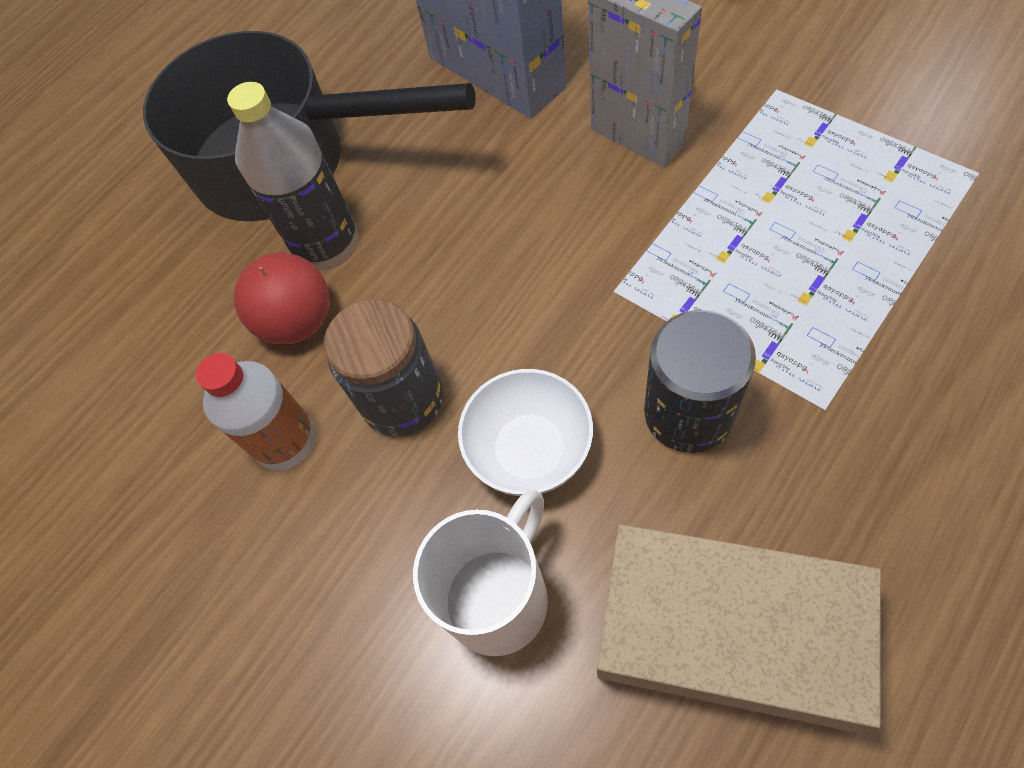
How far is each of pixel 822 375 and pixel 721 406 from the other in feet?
0.500

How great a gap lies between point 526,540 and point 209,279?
45.8 centimetres

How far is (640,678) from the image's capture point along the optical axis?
1.634 ft

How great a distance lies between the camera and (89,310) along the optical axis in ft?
2.498

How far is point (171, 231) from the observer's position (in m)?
0.795

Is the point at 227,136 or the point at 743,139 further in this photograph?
the point at 227,136

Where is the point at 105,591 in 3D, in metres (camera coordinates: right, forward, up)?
(-0.336, 0.630, -0.171)

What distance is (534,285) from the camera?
0.716 m

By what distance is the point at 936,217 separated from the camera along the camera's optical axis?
2.296ft

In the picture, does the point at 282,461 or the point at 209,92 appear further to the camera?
the point at 209,92

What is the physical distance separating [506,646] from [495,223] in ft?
1.331

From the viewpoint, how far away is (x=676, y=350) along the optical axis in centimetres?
54.7

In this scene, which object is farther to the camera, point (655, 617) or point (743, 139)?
point (743, 139)

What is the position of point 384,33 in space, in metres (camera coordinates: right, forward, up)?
(-0.150, 0.895, 0.411)

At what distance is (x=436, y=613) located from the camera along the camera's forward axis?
516mm

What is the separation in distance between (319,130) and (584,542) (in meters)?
0.478

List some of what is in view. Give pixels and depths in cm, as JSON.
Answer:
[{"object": "box", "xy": [744, 628], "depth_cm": 50.4}, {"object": "bowl", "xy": [525, 431], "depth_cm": 64.7}]

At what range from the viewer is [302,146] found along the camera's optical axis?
2.083 ft
